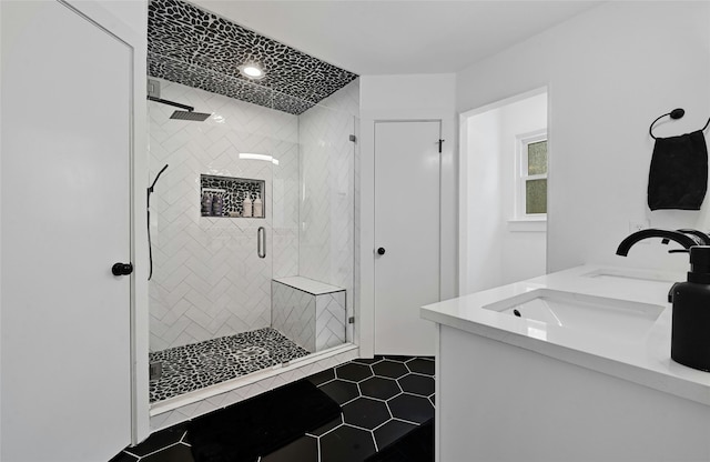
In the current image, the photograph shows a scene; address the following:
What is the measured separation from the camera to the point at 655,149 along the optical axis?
170cm

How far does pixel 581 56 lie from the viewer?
200cm

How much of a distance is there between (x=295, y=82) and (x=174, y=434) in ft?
9.17

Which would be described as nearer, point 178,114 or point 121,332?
point 121,332

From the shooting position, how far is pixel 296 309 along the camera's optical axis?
2.96 m

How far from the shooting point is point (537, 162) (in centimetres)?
345

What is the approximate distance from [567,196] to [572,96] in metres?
0.63

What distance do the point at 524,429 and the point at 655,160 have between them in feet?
5.66

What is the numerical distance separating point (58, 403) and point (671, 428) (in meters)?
1.93

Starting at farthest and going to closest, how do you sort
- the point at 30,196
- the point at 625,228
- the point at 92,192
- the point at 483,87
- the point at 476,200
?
1. the point at 476,200
2. the point at 483,87
3. the point at 625,228
4. the point at 92,192
5. the point at 30,196

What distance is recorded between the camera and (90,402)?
1416 mm

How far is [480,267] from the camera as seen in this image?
3.21 meters

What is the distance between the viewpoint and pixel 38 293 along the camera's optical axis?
1.23 meters

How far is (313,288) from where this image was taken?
9.80 ft

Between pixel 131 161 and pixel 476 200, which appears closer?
pixel 131 161

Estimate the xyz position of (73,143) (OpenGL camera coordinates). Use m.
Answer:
(-1.18, 0.36, -1.35)

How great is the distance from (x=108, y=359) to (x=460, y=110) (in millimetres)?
2869

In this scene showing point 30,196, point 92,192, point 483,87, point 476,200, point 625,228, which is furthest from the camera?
point 476,200

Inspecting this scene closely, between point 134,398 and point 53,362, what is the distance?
463 mm

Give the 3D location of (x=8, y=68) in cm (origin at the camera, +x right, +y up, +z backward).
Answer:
(-120, 56, -112)

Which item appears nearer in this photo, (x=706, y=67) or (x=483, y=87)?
(x=706, y=67)

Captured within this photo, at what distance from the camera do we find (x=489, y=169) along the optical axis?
343 centimetres

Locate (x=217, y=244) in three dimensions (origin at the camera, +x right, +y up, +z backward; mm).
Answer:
(-1296, -131, -3039)
